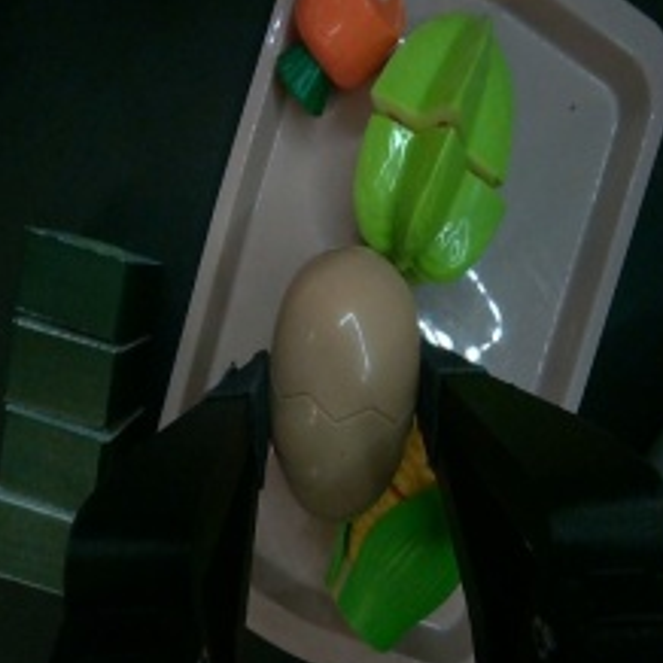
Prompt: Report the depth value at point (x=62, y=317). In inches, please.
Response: about 6.2 inches

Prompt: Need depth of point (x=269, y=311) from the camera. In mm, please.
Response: about 202 millimeters

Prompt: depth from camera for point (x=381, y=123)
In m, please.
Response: about 0.171 meters

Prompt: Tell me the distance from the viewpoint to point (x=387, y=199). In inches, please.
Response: about 6.8 inches

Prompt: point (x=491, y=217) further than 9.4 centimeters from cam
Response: yes

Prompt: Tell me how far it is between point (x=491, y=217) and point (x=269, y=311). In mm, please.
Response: about 93 millimeters

